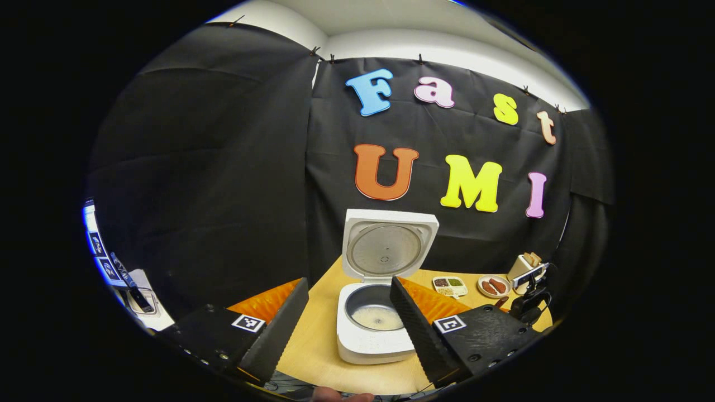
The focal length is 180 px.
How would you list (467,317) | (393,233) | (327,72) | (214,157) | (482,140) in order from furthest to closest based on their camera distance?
(327,72) → (482,140) → (214,157) → (393,233) → (467,317)

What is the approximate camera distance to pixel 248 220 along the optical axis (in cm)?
64.7

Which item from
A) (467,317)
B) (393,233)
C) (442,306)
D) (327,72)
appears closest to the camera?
(467,317)

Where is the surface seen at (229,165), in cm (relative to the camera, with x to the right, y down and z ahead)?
(-47.5, -16.1, 53.6)

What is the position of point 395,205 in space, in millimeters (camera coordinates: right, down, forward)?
(196, 14, 865)

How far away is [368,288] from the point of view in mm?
444

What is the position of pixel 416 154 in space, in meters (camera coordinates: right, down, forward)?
(0.296, -0.272, 0.810)

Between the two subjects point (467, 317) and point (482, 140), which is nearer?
point (467, 317)

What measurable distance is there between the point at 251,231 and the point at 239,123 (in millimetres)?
509

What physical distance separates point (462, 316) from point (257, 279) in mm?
889

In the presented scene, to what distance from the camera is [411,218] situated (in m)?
0.394

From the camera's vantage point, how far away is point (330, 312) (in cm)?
45.4

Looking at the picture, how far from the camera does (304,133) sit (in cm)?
84.2

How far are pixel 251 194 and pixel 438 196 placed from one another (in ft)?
2.799

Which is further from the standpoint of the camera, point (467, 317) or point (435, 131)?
point (435, 131)

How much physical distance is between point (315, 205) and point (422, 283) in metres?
0.686

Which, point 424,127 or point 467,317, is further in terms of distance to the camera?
point 424,127

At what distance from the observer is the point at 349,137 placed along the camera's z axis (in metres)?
0.858

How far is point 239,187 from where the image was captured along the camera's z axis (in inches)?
23.40

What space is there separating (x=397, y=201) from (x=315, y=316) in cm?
67.3

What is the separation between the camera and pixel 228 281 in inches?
21.69

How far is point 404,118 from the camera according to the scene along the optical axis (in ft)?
2.589

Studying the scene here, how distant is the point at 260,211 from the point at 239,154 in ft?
0.949
